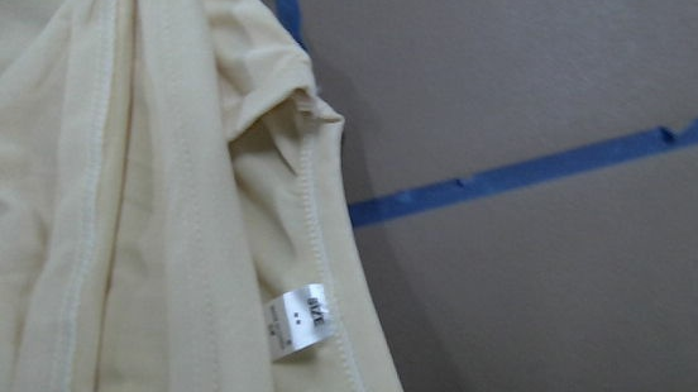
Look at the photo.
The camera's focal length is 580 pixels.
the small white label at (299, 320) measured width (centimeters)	2.1
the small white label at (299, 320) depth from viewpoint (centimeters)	18.7
